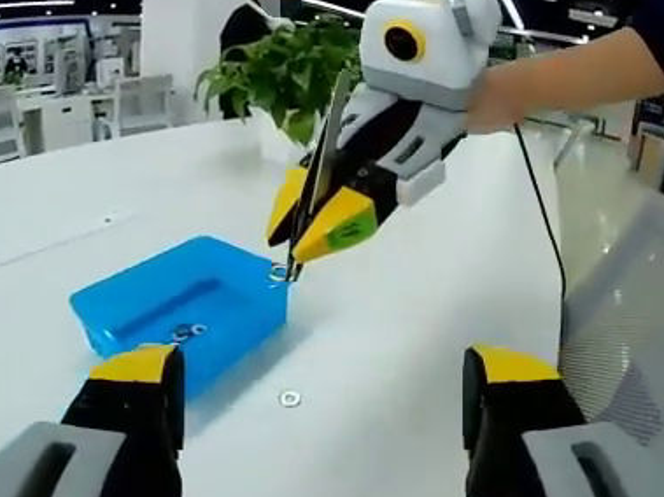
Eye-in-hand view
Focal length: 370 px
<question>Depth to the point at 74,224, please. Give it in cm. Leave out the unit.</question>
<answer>45.7</answer>
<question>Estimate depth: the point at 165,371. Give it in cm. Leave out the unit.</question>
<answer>9.2</answer>
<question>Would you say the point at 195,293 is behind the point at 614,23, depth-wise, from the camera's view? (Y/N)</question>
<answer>N</answer>
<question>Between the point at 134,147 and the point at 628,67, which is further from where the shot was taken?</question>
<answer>point at 134,147</answer>
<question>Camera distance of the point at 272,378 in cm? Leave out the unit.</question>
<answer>28.0</answer>
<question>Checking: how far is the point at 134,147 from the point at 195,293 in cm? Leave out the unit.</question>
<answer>74.2</answer>
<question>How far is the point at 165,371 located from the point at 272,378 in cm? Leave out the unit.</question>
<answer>20.0</answer>
